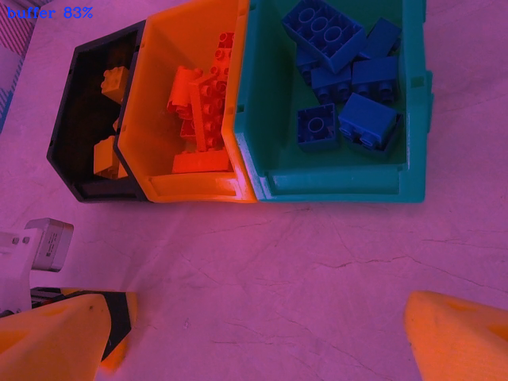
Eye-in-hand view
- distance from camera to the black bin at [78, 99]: 36.4 cm
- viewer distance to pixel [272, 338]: 25.2 cm
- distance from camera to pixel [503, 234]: 19.8 cm
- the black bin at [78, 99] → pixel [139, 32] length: 11.6 cm
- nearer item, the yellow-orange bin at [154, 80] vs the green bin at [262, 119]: the green bin
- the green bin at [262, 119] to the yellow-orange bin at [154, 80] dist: 13.5 cm
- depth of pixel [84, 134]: 36.9 cm
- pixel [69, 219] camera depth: 42.3 cm
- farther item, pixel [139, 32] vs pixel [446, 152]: pixel [139, 32]
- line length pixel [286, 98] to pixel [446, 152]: 13.6 cm
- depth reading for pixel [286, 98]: 28.2 cm
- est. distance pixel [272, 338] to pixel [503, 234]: 17.9 cm
